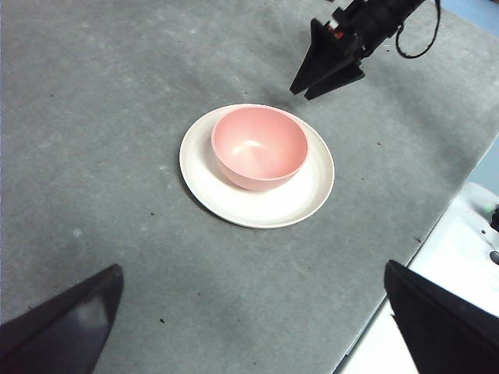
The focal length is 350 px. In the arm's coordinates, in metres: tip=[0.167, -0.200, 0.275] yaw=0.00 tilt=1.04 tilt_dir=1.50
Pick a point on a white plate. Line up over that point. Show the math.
White plate: pixel (284, 206)
Spot straight below the gripper: below the image
Error right in the image ≈ 0.064 m
Error up in the image ≈ 0.205 m
Image right, in the arm's axes = (cos(yaw), sin(yaw)) = (cos(0.00), sin(0.00)) = (1.000, 0.000)
Image up, in the arm's axes = (-sin(yaw), cos(yaw)) = (0.000, 1.000)
Move = error right × image right + error up × image up = 0.064 × (1.000, 0.000) + 0.205 × (0.000, 1.000) = (0.064, 0.205) m
Goal = tip + move = (0.167, -0.200) + (0.064, 0.205) = (0.231, 0.005) m
Length of the move = √(0.064² + 0.205²) = 0.215 m
Lined up already (within 0.02 m)? 0.215 ≥ 0.02, so no
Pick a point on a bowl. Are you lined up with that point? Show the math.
Bowl: pixel (260, 146)
Spot straight below the gripper: below the image
Error right in the image ≈ 0.034 m
Error up in the image ≈ 0.297 m
Image right, in the arm's axes = (cos(yaw), sin(yaw)) = (cos(0.00), sin(0.00)) = (1.000, 0.000)
Image up, in the arm's axes = (-sin(yaw), cos(yaw)) = (0.000, 1.000)
Move = error right × image right + error up × image up = 0.034 × (1.000, 0.000) + 0.297 × (0.000, 1.000) = (0.034, 0.297) m
Goal = tip + move = (0.167, -0.200) + (0.034, 0.297) = (0.201, 0.097) m
Length of the move = √(0.034² + 0.297²) = 0.299 m
Lined up (within 0.02 m)? 0.299 ≥ 0.02, so no
